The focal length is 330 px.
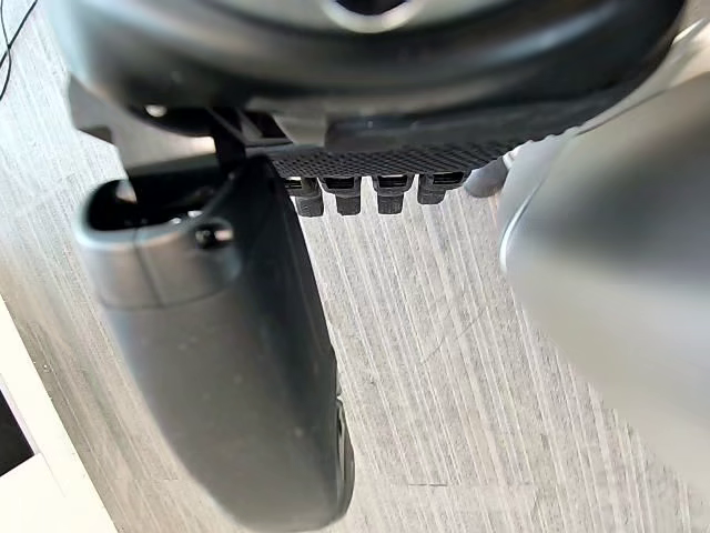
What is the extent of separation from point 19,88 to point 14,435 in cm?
106.1

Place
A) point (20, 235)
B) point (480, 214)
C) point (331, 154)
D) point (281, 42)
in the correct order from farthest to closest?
point (20, 235), point (480, 214), point (331, 154), point (281, 42)

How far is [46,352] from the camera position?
1092mm

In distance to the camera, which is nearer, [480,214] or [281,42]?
[281,42]

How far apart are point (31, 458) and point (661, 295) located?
1.661 m

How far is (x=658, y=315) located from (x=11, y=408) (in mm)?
1628

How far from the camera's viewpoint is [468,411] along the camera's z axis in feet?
2.204

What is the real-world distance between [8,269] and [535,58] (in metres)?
1.527

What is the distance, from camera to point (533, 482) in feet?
2.180

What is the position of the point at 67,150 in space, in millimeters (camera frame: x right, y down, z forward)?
(-745, -303, 840)

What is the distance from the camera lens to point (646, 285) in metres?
0.116

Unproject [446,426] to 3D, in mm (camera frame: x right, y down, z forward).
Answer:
(177, 326, 696)

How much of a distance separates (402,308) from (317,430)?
1.979 feet

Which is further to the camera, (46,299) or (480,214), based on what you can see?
(46,299)

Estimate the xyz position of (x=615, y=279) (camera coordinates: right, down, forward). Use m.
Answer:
(0.096, 0.003, 0.126)

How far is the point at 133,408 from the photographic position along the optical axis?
3.315 feet

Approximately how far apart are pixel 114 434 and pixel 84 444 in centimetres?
20.3

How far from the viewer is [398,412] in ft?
2.373

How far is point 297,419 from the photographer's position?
6.3 centimetres

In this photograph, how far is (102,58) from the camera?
0.042m

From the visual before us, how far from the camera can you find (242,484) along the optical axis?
6.6 cm

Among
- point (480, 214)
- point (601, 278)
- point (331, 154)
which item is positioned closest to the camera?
point (331, 154)

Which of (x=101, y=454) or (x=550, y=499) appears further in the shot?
(x=101, y=454)
